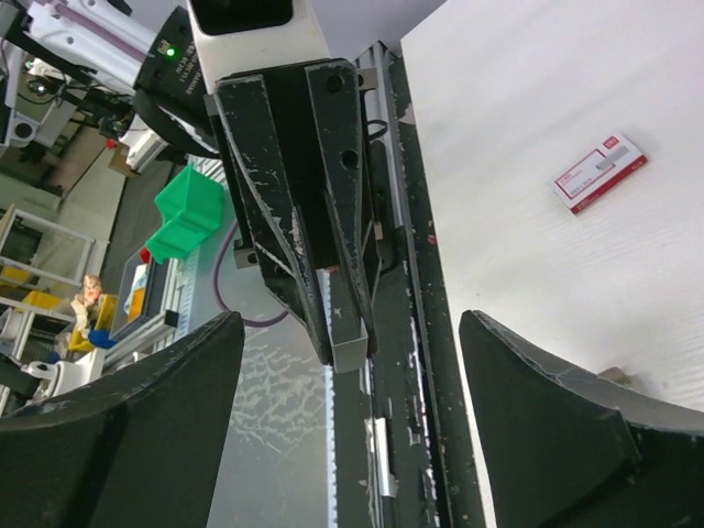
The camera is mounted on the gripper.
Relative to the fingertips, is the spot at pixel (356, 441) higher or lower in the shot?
Lower.
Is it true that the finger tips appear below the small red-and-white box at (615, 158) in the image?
Yes.
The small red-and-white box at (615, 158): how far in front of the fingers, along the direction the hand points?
Approx. 0.229 metres.
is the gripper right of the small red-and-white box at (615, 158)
no
